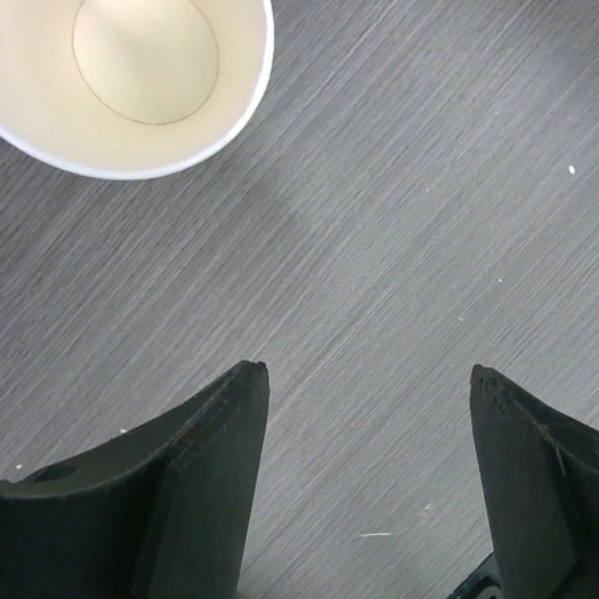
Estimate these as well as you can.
Distance from the fingertips to the cup: 19 centimetres.
